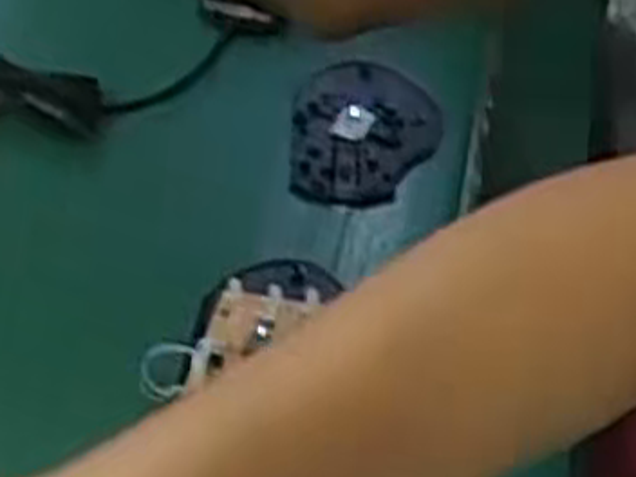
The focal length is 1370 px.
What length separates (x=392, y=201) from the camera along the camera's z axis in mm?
665

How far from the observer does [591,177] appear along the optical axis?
0.409 meters

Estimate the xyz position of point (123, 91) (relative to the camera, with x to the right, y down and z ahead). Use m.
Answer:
(-0.131, -0.099, 0.941)

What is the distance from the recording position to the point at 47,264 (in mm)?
751

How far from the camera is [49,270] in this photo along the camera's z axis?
2.464ft

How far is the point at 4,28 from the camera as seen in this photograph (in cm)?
95.2

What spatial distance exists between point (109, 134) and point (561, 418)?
0.407m

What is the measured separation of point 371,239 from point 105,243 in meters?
0.181

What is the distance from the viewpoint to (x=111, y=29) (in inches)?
35.20

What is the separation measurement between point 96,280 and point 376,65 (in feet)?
0.638

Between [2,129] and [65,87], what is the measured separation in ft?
0.130

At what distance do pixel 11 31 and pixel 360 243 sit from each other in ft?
1.315

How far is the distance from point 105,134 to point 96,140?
0.82 inches

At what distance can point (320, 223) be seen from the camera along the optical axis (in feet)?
2.175

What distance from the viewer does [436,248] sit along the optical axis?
383 millimetres

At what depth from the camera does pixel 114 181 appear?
76.2cm

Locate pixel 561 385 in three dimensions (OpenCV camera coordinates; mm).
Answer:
(72, 43, 400)

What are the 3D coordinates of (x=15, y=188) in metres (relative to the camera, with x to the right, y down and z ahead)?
(-0.162, -0.026, 0.743)
